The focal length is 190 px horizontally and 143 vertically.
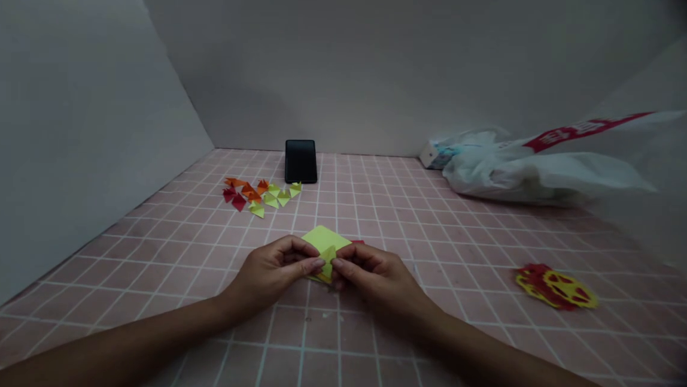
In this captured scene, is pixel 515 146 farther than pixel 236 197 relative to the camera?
Yes

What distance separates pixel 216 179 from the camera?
400mm

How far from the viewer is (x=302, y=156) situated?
0.466m

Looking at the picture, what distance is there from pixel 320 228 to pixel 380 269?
144mm

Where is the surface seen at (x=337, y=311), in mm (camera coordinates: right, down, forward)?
(-7, 197, 222)

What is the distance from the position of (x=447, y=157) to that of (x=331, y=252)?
0.467 metres

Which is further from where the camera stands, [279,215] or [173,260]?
[279,215]

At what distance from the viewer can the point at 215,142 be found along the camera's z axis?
50.7 centimetres

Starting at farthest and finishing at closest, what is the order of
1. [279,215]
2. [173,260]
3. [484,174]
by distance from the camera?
[484,174], [279,215], [173,260]

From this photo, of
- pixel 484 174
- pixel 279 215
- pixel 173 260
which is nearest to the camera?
pixel 173 260

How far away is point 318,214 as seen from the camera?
0.363 m

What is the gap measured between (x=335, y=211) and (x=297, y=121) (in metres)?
0.405

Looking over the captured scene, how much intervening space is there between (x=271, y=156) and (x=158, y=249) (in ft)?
1.309

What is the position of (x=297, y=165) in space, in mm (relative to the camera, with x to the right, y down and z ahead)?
(-114, -89, 449)

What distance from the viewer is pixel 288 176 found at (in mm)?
433

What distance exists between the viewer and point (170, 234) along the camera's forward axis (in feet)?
0.863

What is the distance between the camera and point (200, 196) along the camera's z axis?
34.9 centimetres

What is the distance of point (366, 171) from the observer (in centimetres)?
52.6

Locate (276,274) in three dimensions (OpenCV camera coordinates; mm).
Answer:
(-70, 112, 176)

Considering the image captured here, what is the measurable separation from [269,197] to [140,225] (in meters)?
0.240

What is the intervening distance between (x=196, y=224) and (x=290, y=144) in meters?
0.333

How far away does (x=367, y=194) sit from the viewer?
1.444 ft

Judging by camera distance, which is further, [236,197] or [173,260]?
[236,197]
